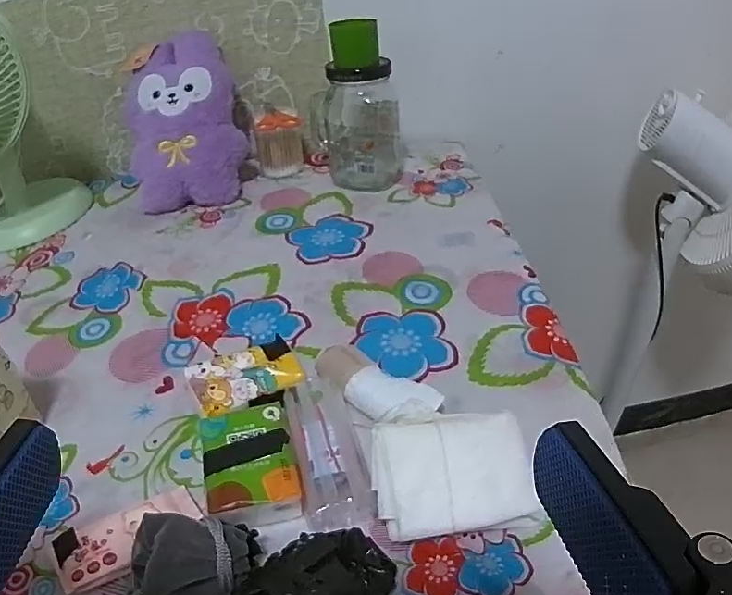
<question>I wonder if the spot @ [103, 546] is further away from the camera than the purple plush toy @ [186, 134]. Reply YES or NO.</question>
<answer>NO</answer>
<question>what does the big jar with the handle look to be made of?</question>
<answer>it looks like it's made of clear glass or plastic.</answer>
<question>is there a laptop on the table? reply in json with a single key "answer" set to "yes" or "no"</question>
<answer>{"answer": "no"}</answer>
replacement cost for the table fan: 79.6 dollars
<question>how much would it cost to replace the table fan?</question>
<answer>it would cost 79.6 dollars.</answer>
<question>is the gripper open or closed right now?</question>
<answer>it's open</answer>
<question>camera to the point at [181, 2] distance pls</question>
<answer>24.2 inches</answer>
